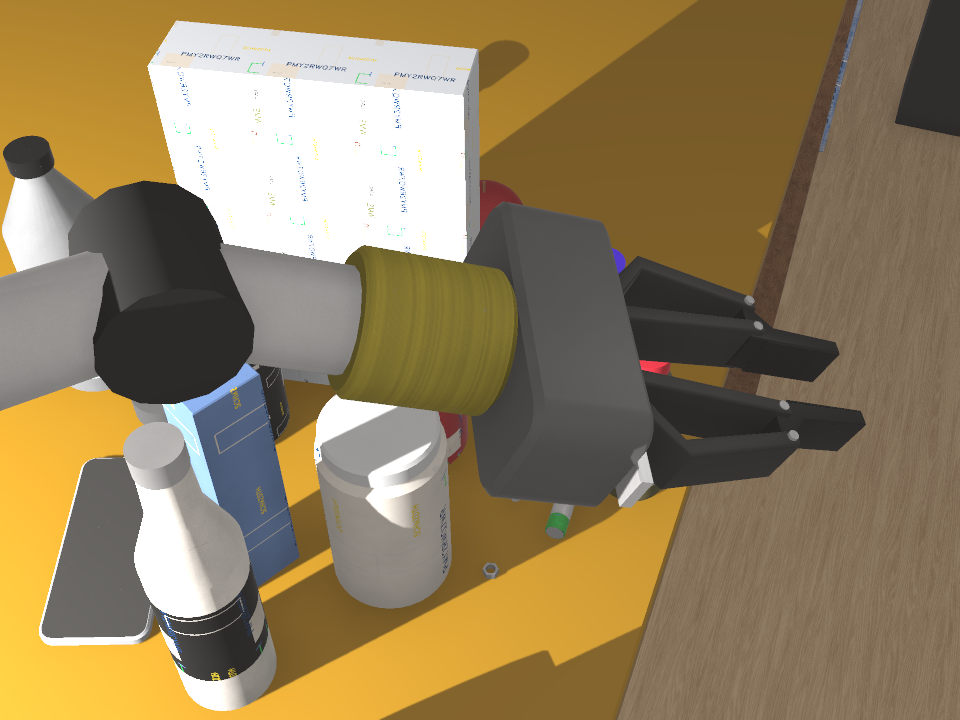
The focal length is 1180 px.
is the camera less than 0.35 m away from the bottle at pixel (198, 576)
Reply YES or NO.

NO

is the camera less than 1 m away from the phone at pixel (99, 564)
Reply YES or NO.

YES

is the camera less than 2.3 m away from pixel (894, 604)
Reply YES or NO.

YES

is the camera less than 0.34 m away from the box at pixel (241, 466)
Reply YES or NO.

NO

is the camera less than 0.5 m away from the jar at pixel (385, 499)
Reply YES or NO.

NO

is the camera less than 0.4 m away from pixel (420, 462)
Reply YES or NO.

NO

Quick one: depth of pixel (240, 563)? A rough figure will do.

About 0.65 m.

Quick one: depth of pixel (314, 519)? A rough figure will do.

It's roughly 0.83 m from the lens.

